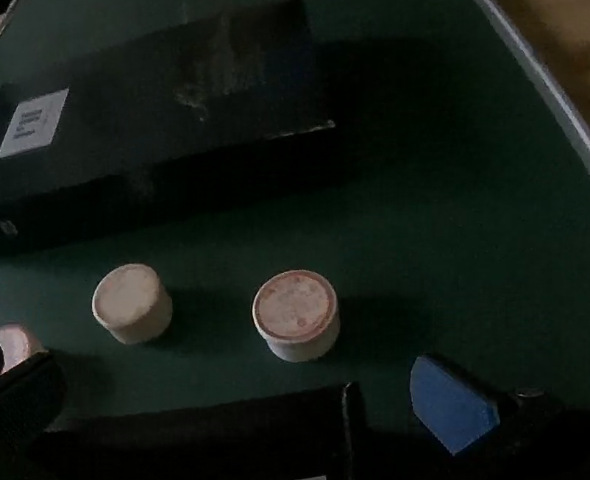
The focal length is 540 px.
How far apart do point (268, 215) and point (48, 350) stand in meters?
0.155

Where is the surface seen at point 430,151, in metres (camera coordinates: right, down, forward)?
(0.086, -0.055, 0.335)

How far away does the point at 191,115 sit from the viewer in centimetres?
32.4

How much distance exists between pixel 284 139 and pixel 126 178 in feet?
0.311

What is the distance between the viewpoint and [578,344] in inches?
9.43

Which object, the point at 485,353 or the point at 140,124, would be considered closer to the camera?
the point at 485,353

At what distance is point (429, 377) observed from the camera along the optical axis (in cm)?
12.1

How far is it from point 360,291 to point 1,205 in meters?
0.228

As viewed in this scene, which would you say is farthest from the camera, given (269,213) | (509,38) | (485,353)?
(509,38)

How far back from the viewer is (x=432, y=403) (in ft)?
0.390

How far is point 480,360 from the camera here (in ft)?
0.811

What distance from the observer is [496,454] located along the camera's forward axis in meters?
0.072

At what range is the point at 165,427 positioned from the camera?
19.9cm

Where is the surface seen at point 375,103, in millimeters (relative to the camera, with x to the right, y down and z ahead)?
(57, -94, 370)

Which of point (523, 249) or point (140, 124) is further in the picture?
point (140, 124)

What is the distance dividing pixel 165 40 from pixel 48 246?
17.8 cm

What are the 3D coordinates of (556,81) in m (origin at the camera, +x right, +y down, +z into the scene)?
(0.188, -0.110, 0.347)

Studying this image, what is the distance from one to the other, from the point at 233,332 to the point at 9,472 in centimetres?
22.1

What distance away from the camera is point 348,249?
0.301 m

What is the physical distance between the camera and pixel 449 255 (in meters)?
0.286

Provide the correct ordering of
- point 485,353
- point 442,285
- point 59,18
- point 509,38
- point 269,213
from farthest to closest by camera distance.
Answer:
point 59,18 → point 509,38 → point 269,213 → point 442,285 → point 485,353
